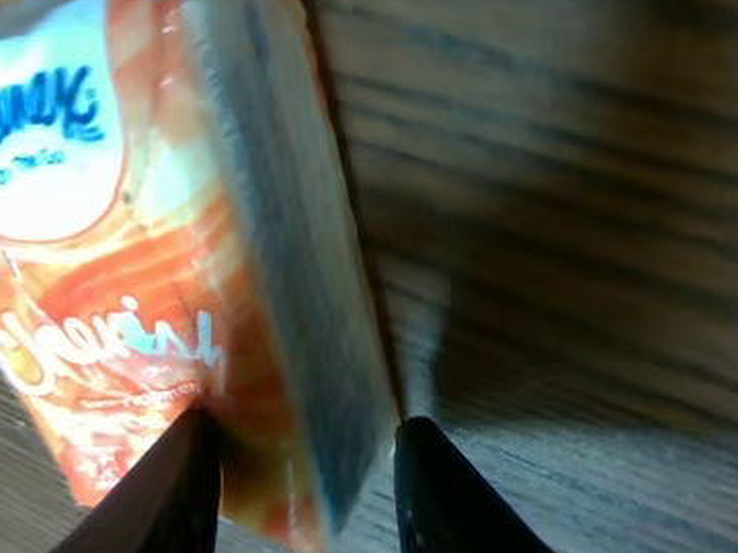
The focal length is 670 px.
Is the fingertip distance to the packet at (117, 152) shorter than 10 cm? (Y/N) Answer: Y
